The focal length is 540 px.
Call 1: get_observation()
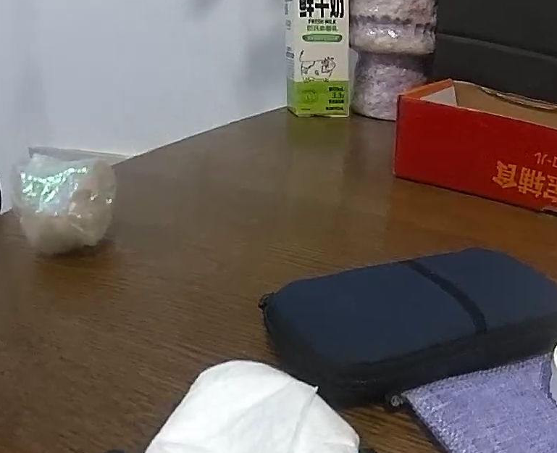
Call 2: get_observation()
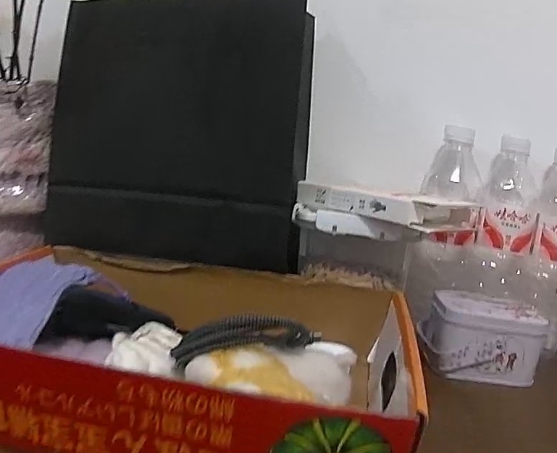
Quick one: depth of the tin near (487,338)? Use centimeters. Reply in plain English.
The distance between the camera and the tin near (487,338) comes out to 44.0 centimeters.
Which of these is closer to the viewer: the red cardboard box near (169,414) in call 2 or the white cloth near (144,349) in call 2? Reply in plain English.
For the red cardboard box near (169,414) in call 2 versus the white cloth near (144,349) in call 2, closer to the camera is the red cardboard box.
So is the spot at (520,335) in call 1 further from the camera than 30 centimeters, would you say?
Nope
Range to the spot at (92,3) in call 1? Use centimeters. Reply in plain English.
The depth at the spot at (92,3) in call 1 is 102.1 centimeters.
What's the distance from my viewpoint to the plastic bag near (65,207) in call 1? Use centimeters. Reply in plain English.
In camera coordinates, the plastic bag near (65,207) in call 1 has a depth of 28.2 centimeters.
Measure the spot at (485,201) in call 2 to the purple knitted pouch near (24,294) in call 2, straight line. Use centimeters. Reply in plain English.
A straight line from the spot at (485,201) in call 2 to the purple knitted pouch near (24,294) in call 2 would be 43.6 centimeters long.
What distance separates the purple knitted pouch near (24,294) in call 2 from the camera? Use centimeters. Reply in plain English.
The photo places the purple knitted pouch near (24,294) in call 2 at a depth of 32.7 centimeters.
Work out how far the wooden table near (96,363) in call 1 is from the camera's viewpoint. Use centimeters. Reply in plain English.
From the lens, the wooden table near (96,363) in call 1 is about 21.2 centimeters away.
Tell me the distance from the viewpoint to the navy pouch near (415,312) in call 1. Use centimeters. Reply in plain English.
The camera sees the navy pouch near (415,312) in call 1 at a depth of 20.4 centimeters.
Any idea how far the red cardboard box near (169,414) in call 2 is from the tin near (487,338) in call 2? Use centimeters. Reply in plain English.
Straight-line distance, the red cardboard box near (169,414) in call 2 to the tin near (487,338) in call 2: 30.9 centimeters.
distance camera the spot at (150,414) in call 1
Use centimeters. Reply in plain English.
From the look of it, the spot at (150,414) in call 1 is 18.5 centimeters from the camera.
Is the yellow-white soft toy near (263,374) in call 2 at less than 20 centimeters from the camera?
Nope
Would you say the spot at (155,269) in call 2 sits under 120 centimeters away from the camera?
Yep
